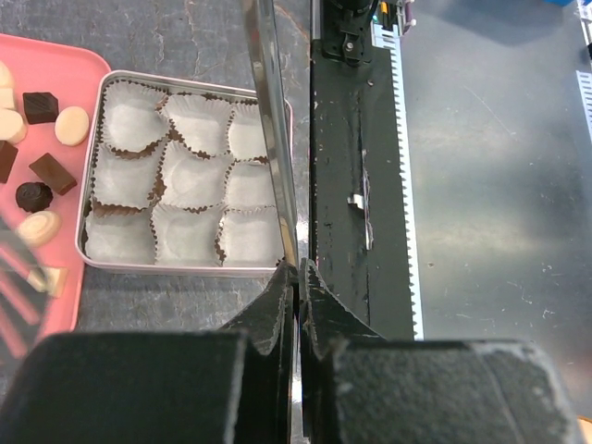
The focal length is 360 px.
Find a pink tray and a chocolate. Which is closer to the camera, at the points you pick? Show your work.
Pink tray: at (67, 71), depth ≈ 37.1 cm
Chocolate: at (46, 166), depth ≈ 33.0 cm
Compare the depths: 33.0 < 37.1
Closer: chocolate
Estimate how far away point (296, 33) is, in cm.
46.8
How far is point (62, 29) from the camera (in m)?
0.384
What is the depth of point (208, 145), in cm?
36.8
